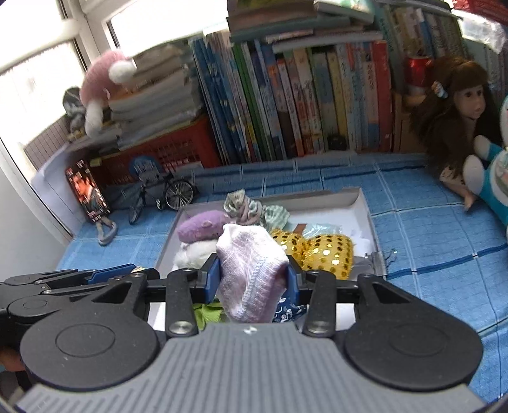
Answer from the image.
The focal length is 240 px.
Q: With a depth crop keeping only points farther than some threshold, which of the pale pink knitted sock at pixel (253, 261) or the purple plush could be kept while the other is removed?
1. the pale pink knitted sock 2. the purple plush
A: 2.
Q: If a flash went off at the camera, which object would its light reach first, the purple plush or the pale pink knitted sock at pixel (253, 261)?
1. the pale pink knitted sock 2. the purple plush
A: 1.
